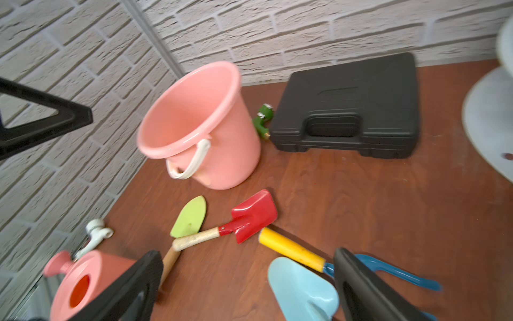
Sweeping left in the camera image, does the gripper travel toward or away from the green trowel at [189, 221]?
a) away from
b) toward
b
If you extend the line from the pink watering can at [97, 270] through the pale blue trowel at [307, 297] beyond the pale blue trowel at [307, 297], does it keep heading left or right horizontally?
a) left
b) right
b
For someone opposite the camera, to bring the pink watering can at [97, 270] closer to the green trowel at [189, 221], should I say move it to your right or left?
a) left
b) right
a
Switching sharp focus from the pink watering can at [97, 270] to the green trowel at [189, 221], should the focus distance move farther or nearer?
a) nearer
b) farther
b
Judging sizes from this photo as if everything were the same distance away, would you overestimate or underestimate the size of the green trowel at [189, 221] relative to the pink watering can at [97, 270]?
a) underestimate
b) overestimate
a
